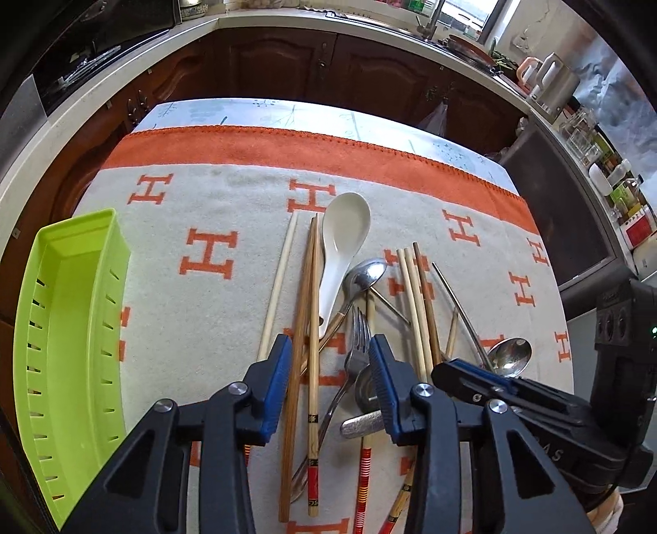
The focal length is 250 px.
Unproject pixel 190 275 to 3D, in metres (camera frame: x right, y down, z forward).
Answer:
(-0.108, -0.003, 0.179)

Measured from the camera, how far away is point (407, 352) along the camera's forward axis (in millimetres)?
188

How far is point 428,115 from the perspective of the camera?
67.4cm

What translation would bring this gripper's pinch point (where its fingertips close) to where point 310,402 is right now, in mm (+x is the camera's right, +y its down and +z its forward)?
(-10, 44, 18)

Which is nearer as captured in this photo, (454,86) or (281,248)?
(281,248)

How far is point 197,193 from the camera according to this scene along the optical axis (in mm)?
211

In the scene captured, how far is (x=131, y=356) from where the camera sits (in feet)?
0.469

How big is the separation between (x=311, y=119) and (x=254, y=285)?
0.829 feet

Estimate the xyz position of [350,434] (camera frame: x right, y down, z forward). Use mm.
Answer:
(16, 107, 150)

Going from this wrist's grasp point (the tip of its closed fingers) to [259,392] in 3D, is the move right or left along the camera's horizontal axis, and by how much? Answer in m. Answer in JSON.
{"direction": "left", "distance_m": 0.024}

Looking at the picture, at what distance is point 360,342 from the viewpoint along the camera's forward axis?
6.84 inches

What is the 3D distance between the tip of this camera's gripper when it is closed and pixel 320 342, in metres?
0.045

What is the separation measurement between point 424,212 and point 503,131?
0.851 meters

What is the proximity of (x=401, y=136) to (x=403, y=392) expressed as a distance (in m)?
0.365

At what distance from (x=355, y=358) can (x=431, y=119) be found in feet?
2.757

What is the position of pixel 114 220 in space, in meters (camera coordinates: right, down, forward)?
(-0.162, -0.045, 0.138)

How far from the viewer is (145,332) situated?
0.153 m

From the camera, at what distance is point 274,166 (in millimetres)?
241

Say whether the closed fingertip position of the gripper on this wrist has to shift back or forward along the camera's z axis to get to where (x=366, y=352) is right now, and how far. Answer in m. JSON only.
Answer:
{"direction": "forward", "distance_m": 0.038}

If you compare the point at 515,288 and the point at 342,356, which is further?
the point at 515,288

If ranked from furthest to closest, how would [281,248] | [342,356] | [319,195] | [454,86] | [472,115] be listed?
[472,115] > [454,86] > [319,195] > [281,248] > [342,356]

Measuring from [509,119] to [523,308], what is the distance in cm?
84.9

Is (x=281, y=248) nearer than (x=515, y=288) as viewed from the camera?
Yes

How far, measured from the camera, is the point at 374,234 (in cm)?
22.9

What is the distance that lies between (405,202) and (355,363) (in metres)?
0.180

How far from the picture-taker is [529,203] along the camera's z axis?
2.088ft

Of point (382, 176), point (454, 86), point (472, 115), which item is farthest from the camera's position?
point (472, 115)
